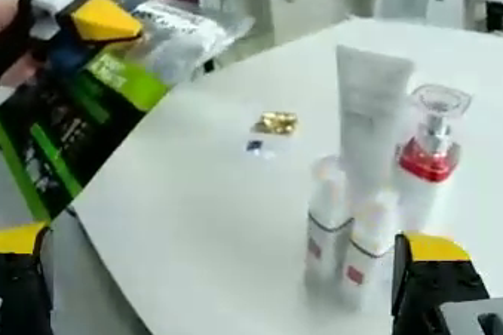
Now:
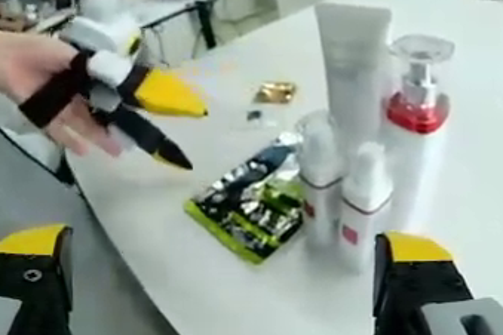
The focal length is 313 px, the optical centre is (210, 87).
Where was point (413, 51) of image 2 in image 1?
[430, 102]
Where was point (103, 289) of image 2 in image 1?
[98, 316]
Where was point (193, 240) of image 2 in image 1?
[193, 272]
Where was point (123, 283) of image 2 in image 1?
[119, 311]
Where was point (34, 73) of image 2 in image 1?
moved
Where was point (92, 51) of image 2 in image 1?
moved
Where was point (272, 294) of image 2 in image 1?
[273, 329]
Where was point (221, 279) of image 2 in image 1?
[222, 312]
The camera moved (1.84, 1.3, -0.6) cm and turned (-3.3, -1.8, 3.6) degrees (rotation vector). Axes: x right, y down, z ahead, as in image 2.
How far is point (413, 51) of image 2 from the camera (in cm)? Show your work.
Same point in image 1: (430, 102)
Lens distortion: too large to triangulate
Estimated depth ≈ 15.4 cm
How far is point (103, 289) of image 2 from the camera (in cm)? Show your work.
Same point in image 1: (98, 316)
Lens distortion: too large to triangulate
Estimated depth ≈ 24.0 cm
